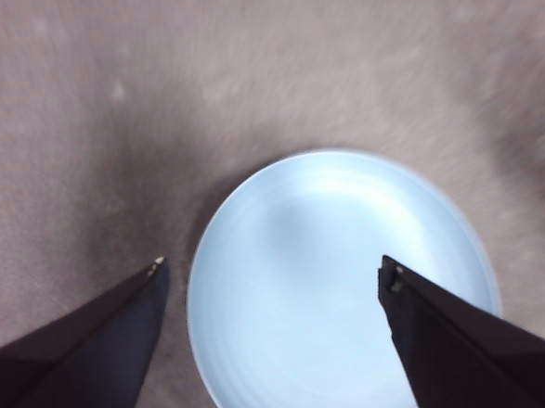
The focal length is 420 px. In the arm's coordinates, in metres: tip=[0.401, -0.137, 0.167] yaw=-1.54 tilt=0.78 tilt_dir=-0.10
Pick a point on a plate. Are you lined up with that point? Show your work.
Plate: at (289, 329)
Going straight down, the gripper lands at: (244, 323)
Error right in the image ≈ 0.030 m
Error up in the image ≈ -0.004 m
Image right, in the arm's axes = (cos(yaw), sin(yaw)) = (cos(-1.54), sin(-1.54)) = (0.031, -1.000)
Image up, in the arm's axes = (-sin(yaw), cos(yaw)) = (1.000, 0.031)
Move = error right * image right + error up * image up = 0.030 * (0.031, -1.000) + (-0.004) * (1.000, 0.031) = (-0.003, -0.030) m
New position = tip + move = (0.401, -0.137) + (-0.003, -0.030) = (0.398, -0.167) m
Distance to move = sqrt((-0.003)^2 + (-0.030)^2) = 0.030 m
Lined up (within 0.02 m)? 0.030 >= 0.02, so no
